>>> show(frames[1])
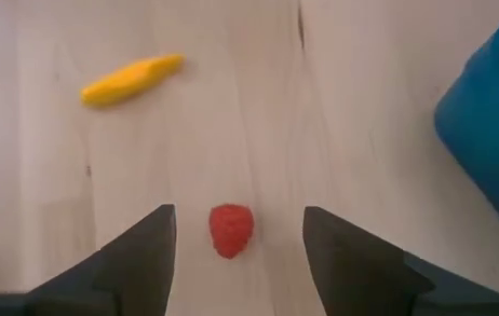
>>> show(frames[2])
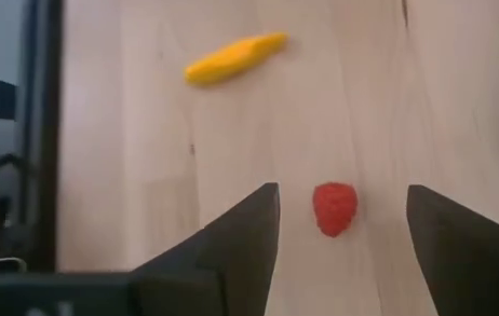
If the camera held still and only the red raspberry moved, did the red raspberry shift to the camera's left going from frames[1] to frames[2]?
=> no
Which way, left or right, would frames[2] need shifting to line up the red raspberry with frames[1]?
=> left
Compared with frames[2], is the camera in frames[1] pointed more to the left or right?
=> right
